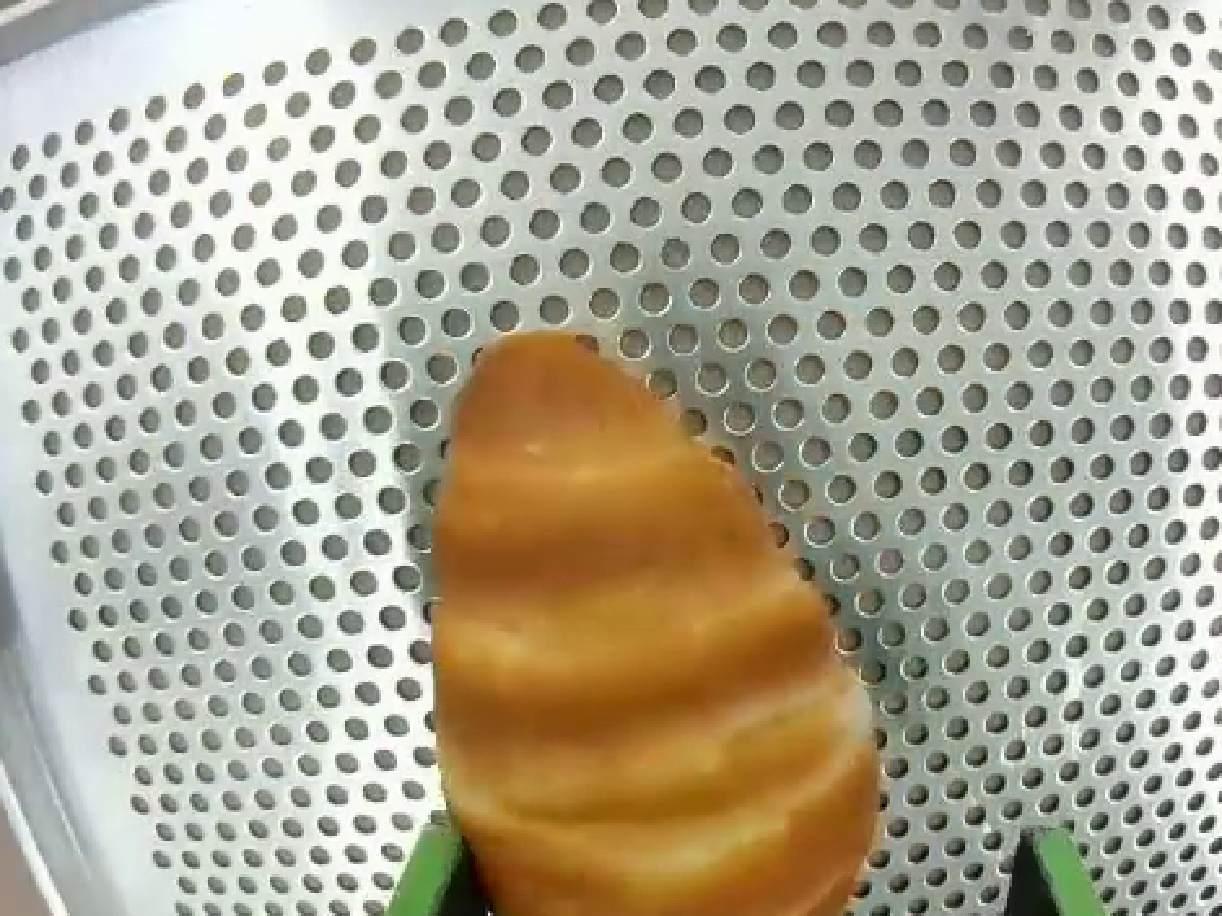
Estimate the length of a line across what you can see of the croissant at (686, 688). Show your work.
Real span ≈ 6.2 cm
Edges: (447, 797), (830, 623)
Apparent span = √((830 - 447)² + (797 - 623)²) = 421 px
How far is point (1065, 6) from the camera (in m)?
0.13
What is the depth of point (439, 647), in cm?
13.0
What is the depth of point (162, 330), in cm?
13.7
